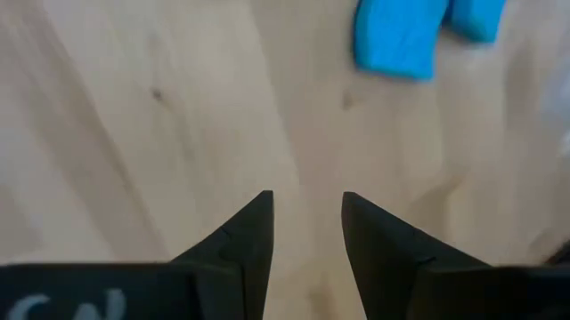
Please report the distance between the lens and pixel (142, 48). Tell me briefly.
That's 144 millimetres.
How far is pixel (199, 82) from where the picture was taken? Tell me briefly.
Roughly 158 millimetres.
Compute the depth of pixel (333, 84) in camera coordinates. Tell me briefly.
I'd estimate 193 millimetres.
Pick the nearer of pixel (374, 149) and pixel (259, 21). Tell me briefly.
Should be pixel (259, 21).
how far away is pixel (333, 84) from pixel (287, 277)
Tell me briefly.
Best guess: 139 millimetres.
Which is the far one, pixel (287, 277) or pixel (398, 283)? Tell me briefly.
Pixel (287, 277) is the farther one.
